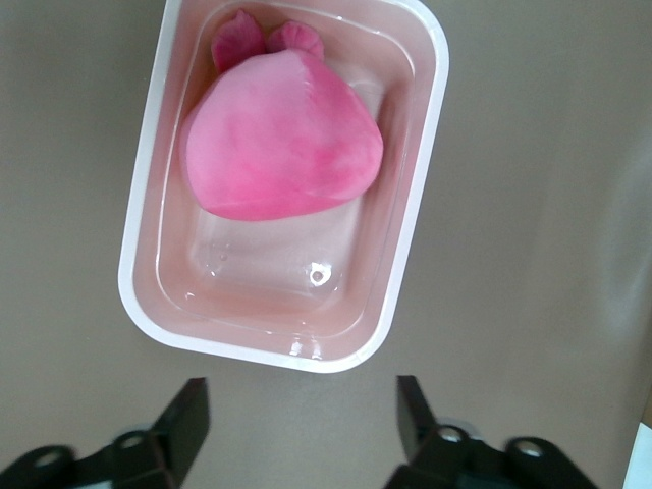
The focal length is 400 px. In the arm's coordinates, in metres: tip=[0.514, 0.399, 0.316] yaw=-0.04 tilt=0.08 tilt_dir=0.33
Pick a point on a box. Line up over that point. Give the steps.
Box: pixel (295, 292)
Going straight down, the gripper lands at: (298, 274)
Error right in the image ≈ -0.003 m
Error up in the image ≈ -0.022 m
Image right, in the arm's axes = (cos(yaw), sin(yaw)) = (cos(-0.04), sin(-0.04)) = (0.999, -0.040)
Image up, in the arm's axes = (-sin(yaw), cos(yaw)) = (0.040, 0.999)
Move = error right × image right + error up × image up = -0.003 × (0.999, -0.040) + (-0.022) × (0.040, 0.999) = (-0.004, -0.022) m
Goal = tip + move = (0.514, 0.399) + (-0.004, -0.022) = (0.510, 0.377) m
Distance to move = √((-0.004)² + (-0.022)²) = 0.022 m
Lined up before moving (within 0.02 m)? 0.022 ≥ 0.02, so no
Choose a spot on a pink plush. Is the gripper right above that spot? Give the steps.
Pink plush: pixel (281, 142)
Going straight down, the gripper lands at: (298, 274)
Error right in the image ≈ -0.012 m
Error up in the image ≈ 0.134 m
Image right, in the arm's axes = (cos(yaw), sin(yaw)) = (cos(-0.04), sin(-0.04)) = (0.999, -0.040)
Image up, in the arm's axes = (-sin(yaw), cos(yaw)) = (0.040, 0.999)
Move = error right × image right + error up × image up = -0.012 × (0.999, -0.040) + 0.134 × (0.040, 0.999) = (-0.007, 0.134) m
Goal = tip + move = (0.514, 0.399) + (-0.007, 0.134) = (0.507, 0.533) m
Distance to move = √((-0.007)² + 0.134²) = 0.134 m
Lined up (within 0.02 m)? 0.134 ≥ 0.02, so no
